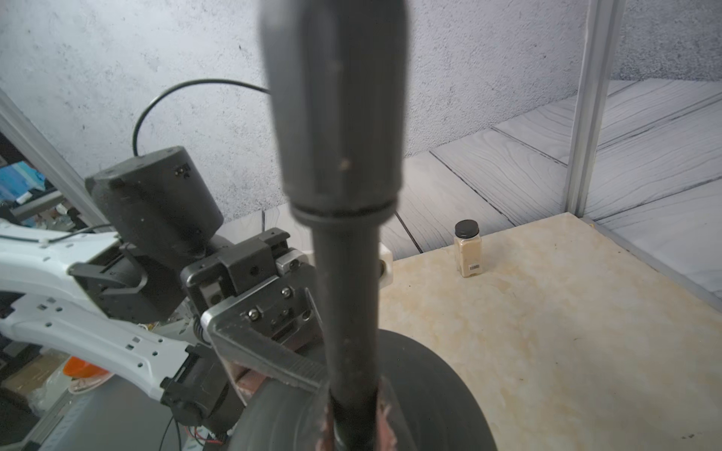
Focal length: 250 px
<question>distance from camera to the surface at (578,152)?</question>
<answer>20.7 inches</answer>
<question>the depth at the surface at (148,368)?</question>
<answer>13.0 inches</answer>
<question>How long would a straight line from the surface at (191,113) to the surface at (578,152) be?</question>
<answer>30.3 inches</answer>
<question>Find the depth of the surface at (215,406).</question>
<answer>14.5 inches</answer>
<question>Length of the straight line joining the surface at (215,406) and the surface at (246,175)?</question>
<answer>15.2 inches</answer>
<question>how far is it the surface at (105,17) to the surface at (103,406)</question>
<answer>27.3 inches</answer>
